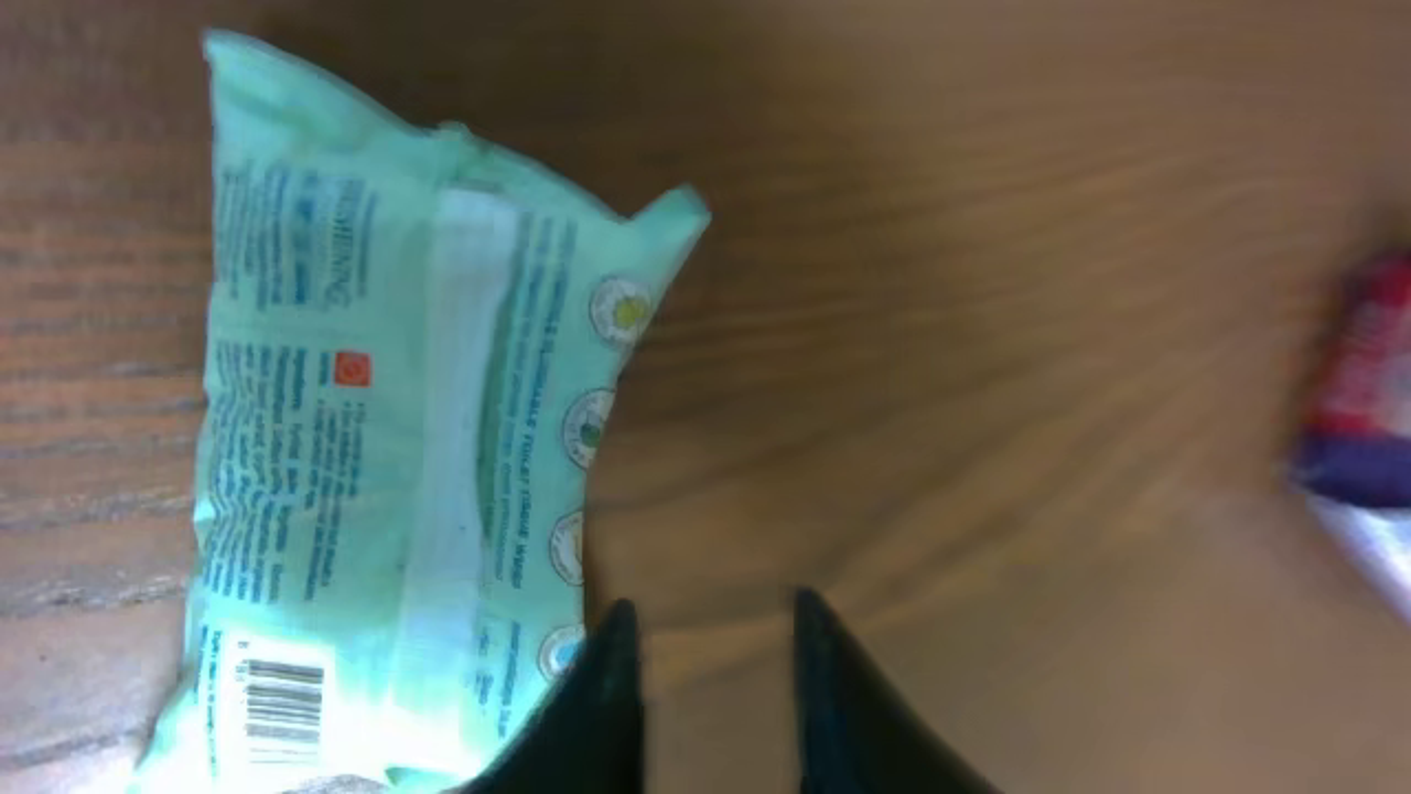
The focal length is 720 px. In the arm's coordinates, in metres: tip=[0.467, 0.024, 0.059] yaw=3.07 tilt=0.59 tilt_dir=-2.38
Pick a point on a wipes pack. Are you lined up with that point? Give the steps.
Wipes pack: pixel (437, 290)
Where the gripper would land: (573, 552)
Offset right in the image ≈ -0.031 m
Offset up in the image ≈ 0.051 m
Image right, in the arm's axes = (cos(yaw), sin(yaw)) = (cos(3.07), sin(3.07)) = (-0.997, 0.072)
Image up, in the arm's axes = (-sin(yaw), cos(yaw)) = (-0.072, -0.997)
Move = offset right · image right + offset up · image up = -0.031 · (-0.997, 0.072) + 0.051 · (-0.072, -0.997) = (0.027, -0.053) m
Goal = tip + move = (0.467, 0.024) + (0.027, -0.053) = (0.494, -0.029) m
Distance to move = √(0.027² + (-0.053)²) = 0.059 m
Lined up (within 0.02 m)? 0.059 ≥ 0.02, so no
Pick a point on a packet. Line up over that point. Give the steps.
Packet: pixel (1354, 444)
Where the gripper would land: (573, 552)
Offset right in the image ≈ 0.301 m
Offset up in the image ≈ 0.017 m
Image right, in the arm's axes = (cos(yaw), sin(yaw)) = (cos(3.07), sin(3.07)) = (-0.997, 0.072)
Image up, in the arm's axes = (-sin(yaw), cos(yaw)) = (-0.072, -0.997)
Move = offset right · image right + offset up · image up = 0.301 · (-0.997, 0.072) + 0.017 · (-0.072, -0.997) = (-0.301, 0.005) m
Goal = tip + move = (0.467, 0.024) + (-0.301, 0.005) = (0.166, 0.029) m
Distance to move = √((-0.301)² + 0.005²) = 0.301 m
Lined up before the move (within 0.02 m)? 0.301 ≥ 0.02, so no
